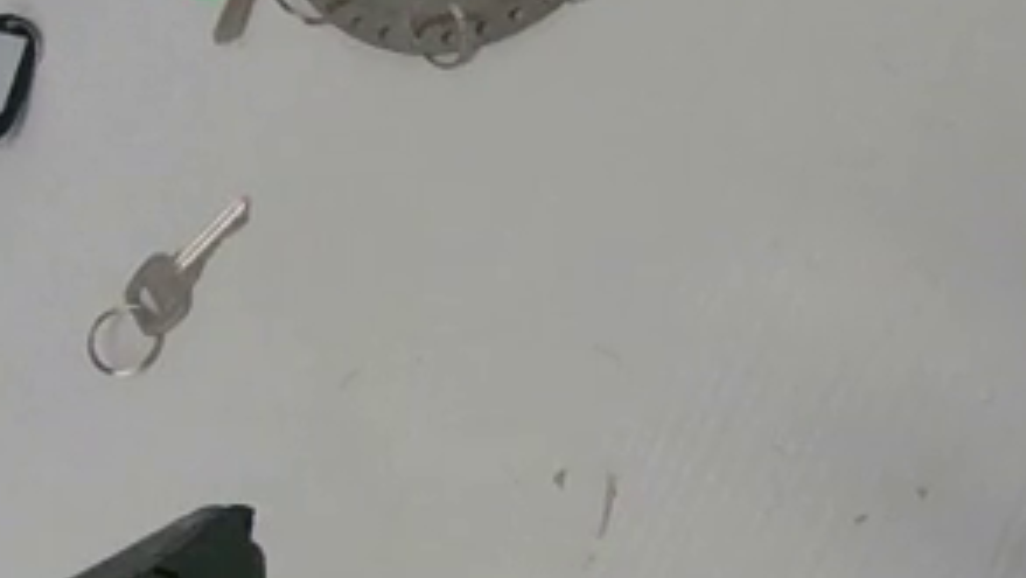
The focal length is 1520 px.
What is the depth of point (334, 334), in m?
0.450
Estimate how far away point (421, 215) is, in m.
0.444
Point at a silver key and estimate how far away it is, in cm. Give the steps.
Pixel: (162, 281)
Opposite edges: (101, 370), (236, 201)
Apparent size = √((236 - 101)² + (370 - 201)²) = 216 px
True size ≈ 7.2 cm
Distance from the camera = focal length × true size / apparent size = 1520 × 7.2 / 216 = 50.7 cm
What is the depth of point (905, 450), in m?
0.373
